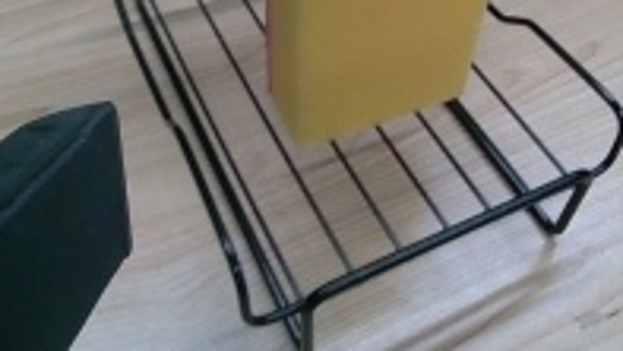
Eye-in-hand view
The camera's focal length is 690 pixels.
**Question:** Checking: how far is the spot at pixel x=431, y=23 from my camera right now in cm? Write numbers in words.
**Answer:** Twenty-one centimetres

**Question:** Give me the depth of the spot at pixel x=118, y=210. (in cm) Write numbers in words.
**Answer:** Ten centimetres

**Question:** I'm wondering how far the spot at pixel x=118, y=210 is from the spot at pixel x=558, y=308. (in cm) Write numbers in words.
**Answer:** Twenty centimetres

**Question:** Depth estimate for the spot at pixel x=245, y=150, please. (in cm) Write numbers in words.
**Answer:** Twenty-nine centimetres

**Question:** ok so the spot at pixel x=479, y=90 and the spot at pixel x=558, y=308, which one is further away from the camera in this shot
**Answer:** The spot at pixel x=479, y=90

